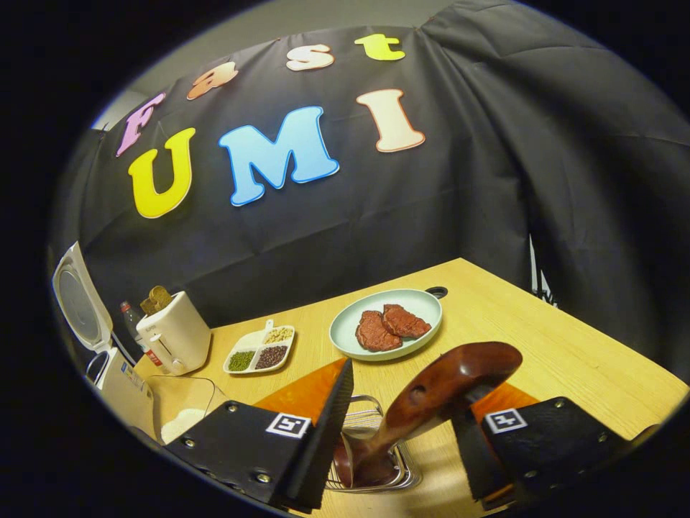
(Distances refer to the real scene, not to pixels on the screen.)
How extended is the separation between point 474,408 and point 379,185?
641 millimetres

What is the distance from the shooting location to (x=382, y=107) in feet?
1.910

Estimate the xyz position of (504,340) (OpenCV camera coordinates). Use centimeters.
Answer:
(20.5, 12.5, 23.7)

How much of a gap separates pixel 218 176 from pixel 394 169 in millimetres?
539

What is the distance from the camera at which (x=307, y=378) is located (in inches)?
4.52

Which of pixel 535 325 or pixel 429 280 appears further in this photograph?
pixel 429 280

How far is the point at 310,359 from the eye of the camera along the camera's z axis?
1.144 ft

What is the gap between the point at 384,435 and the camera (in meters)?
0.088

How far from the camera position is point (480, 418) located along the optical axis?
6.1 centimetres

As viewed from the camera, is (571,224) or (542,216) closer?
(571,224)

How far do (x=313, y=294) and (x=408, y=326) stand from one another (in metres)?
0.404

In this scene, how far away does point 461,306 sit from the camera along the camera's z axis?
14.12 inches

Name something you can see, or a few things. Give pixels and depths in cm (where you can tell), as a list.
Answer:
- wooden spoon (433,396): 6.2 cm
- counter (563,345): 17.2 cm
- chopstick holder (407,474)

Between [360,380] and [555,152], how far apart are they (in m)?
0.748

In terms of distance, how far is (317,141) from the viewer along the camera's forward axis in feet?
1.990

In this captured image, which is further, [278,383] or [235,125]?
[235,125]

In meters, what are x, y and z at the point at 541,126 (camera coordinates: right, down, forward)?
(0.515, -0.442, 0.365)

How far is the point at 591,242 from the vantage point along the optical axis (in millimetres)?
334
